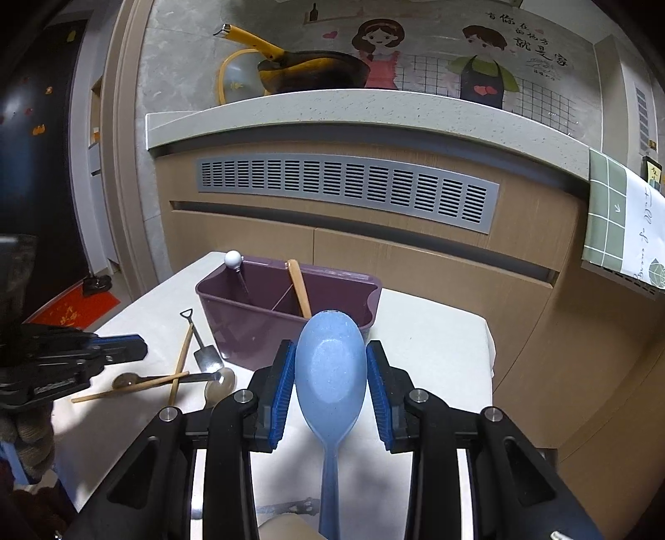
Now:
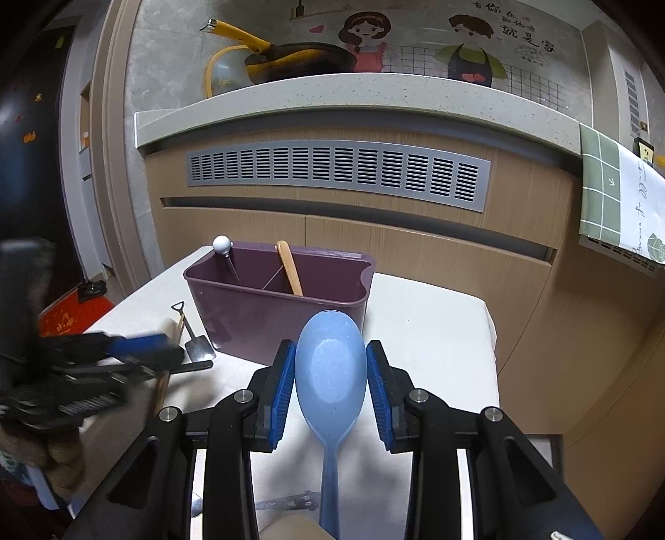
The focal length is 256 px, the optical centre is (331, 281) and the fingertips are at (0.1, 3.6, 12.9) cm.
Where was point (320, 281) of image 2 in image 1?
[328, 301]
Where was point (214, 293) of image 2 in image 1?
[225, 307]
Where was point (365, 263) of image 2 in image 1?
[372, 286]
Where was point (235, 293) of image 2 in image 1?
[246, 311]
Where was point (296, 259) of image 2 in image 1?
[305, 278]
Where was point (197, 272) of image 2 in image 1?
[209, 287]
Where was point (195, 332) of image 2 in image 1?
[204, 342]
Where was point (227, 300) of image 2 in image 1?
[236, 312]
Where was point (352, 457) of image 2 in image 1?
[352, 460]
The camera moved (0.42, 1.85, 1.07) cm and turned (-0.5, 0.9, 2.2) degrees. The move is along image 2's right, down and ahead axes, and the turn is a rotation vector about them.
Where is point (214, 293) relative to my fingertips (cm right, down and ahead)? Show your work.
In image 1: (225, 307)
Lens distortion: too large to triangulate
Depth ≈ 22.7 cm
Right of the camera ≈ -11.2 cm
Down from the camera ≈ 1.1 cm
From the fingertips = (right, down, depth) − fingertips = (-11.2, 1.1, 22.7) − (0.1, 3.6, 12.9) = (-11.3, -2.5, 9.8) cm
Between the fingers? no
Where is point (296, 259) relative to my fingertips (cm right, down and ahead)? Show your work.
In image 1: (305, 278)
Lens distortion: small
Without the rotation = (305, 278) rotated by (0.5, -0.9, -2.2) degrees = (301, 277)
Disparity in y = 277 − 259 = 18 px
Pixels from centre = 277 − 281 = -4 px
Depth = (focal length × move down − pixels from centre × move ahead) / disparity = (256 × 1.85 − (-4) × 1.07) / 18 = (473.6 − (-4.28)) / 18 = 477.88 / 18 = 26.5 cm
Right of the camera = (x − centre x) × depth / focal length = (296 − 331) × 26.5 / 256 = -3.6 cm
Down from the camera = (y − centre y) × depth / focal length = (259 − 281) × 26.5 / 256 = -2.3 cm
From the fingertips = (right, down, depth) − fingertips = (-3.6, -2.3, 26.5) − (0.1, 3.6, 12.9) = (-3.7, -5.9, 13.6) cm
Between the fingers? no
